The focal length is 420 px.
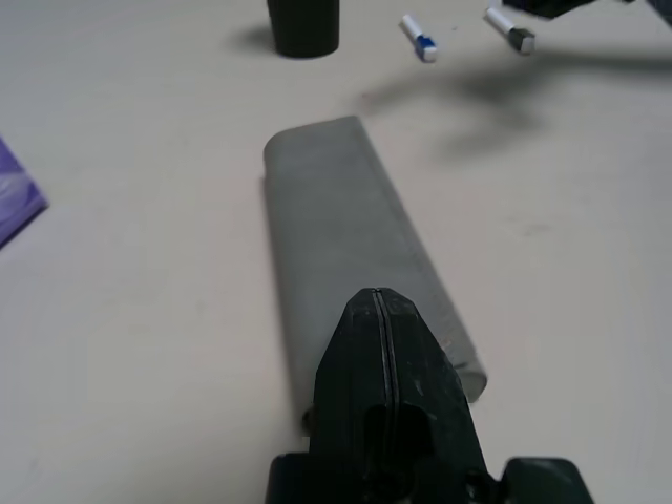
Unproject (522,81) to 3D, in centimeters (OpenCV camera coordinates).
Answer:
(13.9, -13.1, 30.9)

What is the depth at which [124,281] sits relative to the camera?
0.19 m

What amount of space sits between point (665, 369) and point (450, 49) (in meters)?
0.31

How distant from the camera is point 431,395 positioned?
3.05 inches

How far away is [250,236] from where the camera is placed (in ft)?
0.67

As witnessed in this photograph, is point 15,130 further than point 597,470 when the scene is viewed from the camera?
Yes

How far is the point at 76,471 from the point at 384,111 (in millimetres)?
259

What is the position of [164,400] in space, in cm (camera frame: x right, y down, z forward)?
(-6.2, 5.2, 14.5)

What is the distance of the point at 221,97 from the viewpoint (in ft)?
1.05

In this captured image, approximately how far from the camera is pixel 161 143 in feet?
0.90

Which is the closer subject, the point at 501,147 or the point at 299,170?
the point at 299,170

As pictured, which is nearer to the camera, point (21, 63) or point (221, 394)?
point (221, 394)

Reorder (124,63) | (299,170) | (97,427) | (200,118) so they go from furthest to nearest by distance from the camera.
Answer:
(124,63) > (200,118) > (299,170) > (97,427)

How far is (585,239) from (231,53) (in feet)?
1.14

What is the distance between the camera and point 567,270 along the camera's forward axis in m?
0.18

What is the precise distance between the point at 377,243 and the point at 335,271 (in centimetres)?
1.8

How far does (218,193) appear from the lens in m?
0.23

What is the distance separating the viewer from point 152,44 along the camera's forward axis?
0.42 m

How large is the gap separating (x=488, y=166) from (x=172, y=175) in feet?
0.61

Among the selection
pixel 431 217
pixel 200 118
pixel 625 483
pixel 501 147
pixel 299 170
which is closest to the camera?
pixel 625 483

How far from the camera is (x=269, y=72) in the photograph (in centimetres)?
34.9

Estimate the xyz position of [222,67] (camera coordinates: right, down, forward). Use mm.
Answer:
(-104, -167, 364)
